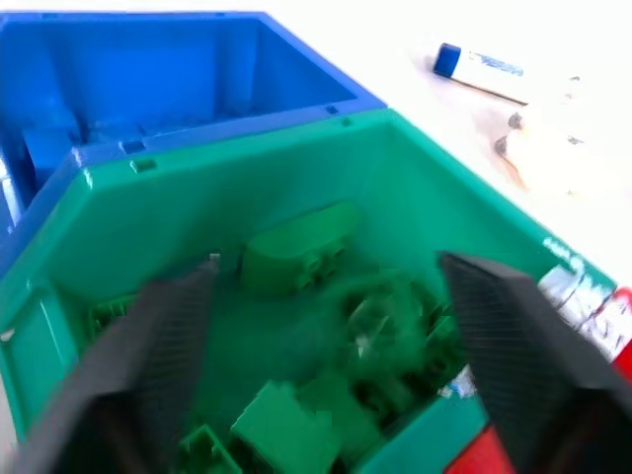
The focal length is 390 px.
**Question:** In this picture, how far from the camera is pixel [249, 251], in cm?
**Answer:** 17.4 centimetres.

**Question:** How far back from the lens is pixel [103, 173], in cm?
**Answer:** 11.7 centimetres.

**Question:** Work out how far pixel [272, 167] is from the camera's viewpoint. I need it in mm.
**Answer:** 152 millimetres.

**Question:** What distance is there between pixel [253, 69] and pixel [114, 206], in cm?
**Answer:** 18.1 centimetres.

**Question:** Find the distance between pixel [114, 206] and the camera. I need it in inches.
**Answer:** 4.7 inches.

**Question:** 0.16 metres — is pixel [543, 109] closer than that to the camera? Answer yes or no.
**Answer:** No.

